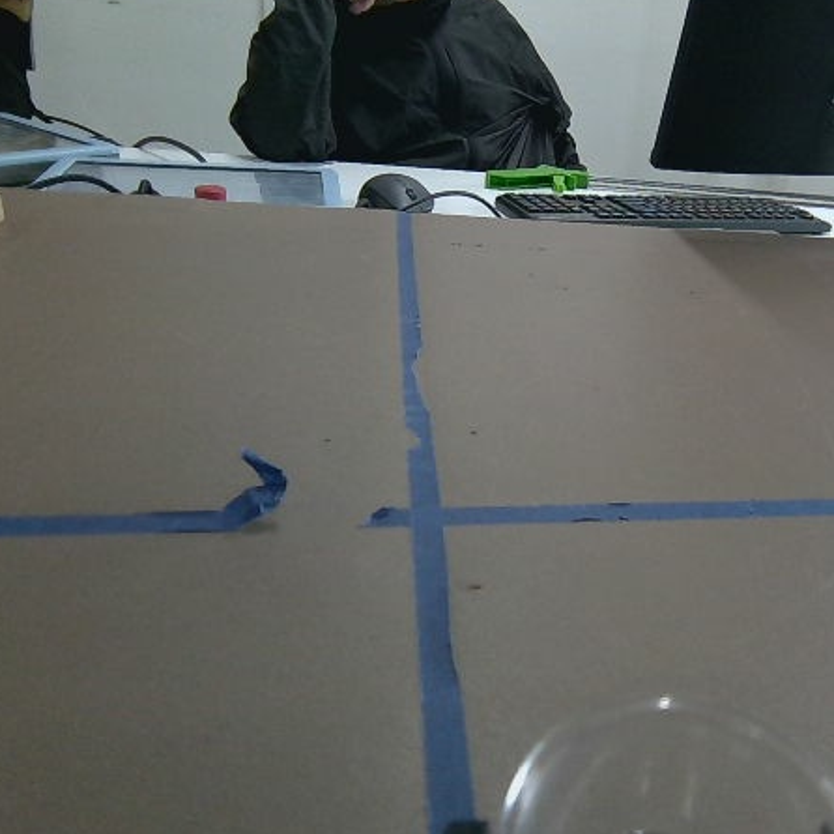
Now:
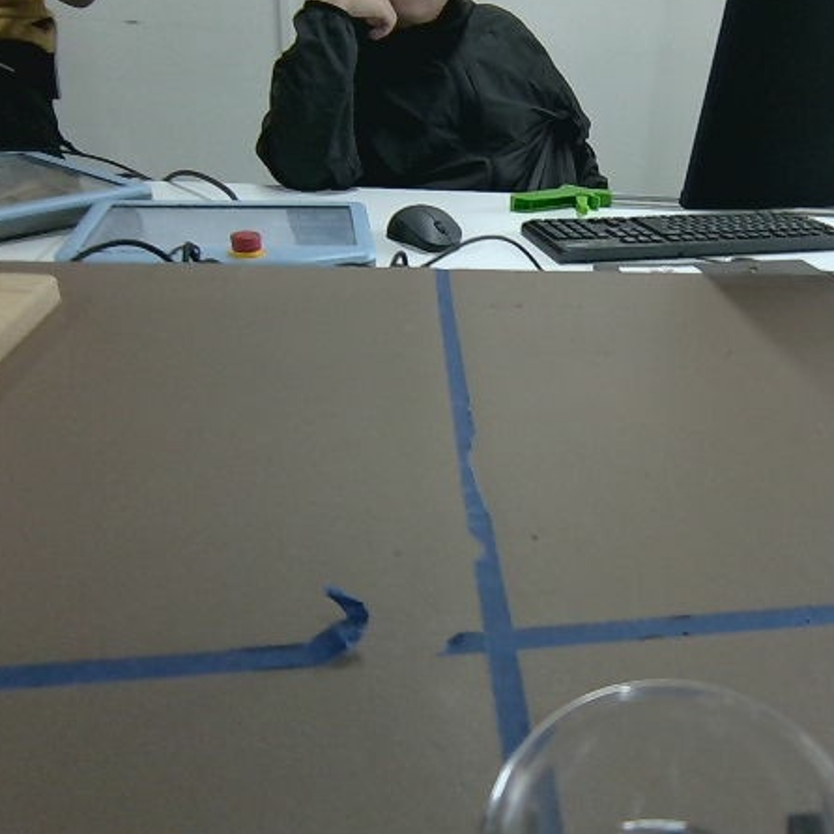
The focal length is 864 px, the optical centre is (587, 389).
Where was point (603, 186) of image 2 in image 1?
[581, 170]
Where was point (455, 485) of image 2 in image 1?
[395, 386]
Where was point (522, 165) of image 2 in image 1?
[501, 147]
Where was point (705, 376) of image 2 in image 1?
[665, 310]
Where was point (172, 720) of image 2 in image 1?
[67, 570]
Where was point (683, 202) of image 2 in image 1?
[653, 160]
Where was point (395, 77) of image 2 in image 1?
[374, 54]
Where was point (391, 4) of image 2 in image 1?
out of view
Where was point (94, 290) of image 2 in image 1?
[39, 211]
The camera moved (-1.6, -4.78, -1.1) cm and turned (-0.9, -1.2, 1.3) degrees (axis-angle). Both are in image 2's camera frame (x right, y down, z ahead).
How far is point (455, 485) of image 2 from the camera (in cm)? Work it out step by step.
In image 1: (395, 386)
Lens distortion: small
With the camera's turn undone = (395, 386) rotated by (0.9, 1.2, -1.3) degrees = (414, 377)
Disparity in y = 377 − 485 = -108 px
Pixels from centre = 377 − 389 = -12 px
Depth = (focal length × move down − pixels from centre × move ahead) / disparity = (864 × (-4.78) − (-12) × (-1.1)) / (-108) = (-4129.92 − 13.2) / (-108) = -4143.12 / (-108) = 38.4 cm
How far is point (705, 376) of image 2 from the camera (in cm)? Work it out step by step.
In image 1: (665, 310)
Lens distortion: small
With the camera's turn undone = (665, 310) rotated by (0.9, 1.2, -1.3) degrees = (681, 294)
Disparity in y = 294 − 376 = -82 px
Pixels from centre = 294 − 389 = -95 px
Depth = (focal length × move down − pixels from centre × move ahead) / disparity = (864 × (-4.78) − (-95) × (-1.1)) / (-82) = (-4129.92 − 104.5) / (-82) = -4234.42 / (-82) = 51.6 cm
